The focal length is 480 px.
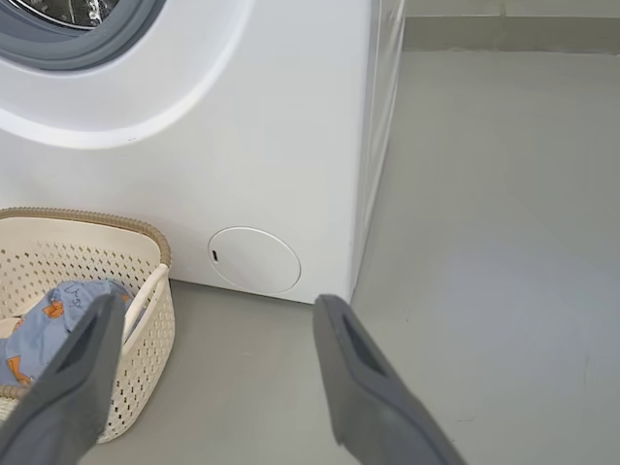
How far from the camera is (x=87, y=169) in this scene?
0.47 m

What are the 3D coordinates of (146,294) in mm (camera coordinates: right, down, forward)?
(-135, 52, 382)

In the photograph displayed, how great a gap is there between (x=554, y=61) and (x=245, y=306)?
79.8cm

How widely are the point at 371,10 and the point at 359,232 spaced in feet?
0.69

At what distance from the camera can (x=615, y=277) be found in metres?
0.60

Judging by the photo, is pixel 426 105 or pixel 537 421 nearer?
pixel 537 421

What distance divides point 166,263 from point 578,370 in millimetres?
402

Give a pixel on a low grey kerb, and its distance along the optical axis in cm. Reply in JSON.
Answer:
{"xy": [603, 28], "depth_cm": 99.3}

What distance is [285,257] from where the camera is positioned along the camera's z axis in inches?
19.75

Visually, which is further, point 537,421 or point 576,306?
point 576,306

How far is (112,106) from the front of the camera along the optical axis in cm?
43.2

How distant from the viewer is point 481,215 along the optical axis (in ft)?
2.25

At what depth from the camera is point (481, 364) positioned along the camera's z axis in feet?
1.70

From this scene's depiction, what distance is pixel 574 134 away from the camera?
2.691 feet

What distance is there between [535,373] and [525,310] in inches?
3.05

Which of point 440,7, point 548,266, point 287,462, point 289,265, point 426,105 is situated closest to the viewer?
point 287,462

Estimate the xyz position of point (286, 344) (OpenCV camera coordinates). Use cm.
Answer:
(-2.7, 12.1, 53.2)

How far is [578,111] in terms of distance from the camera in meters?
0.87
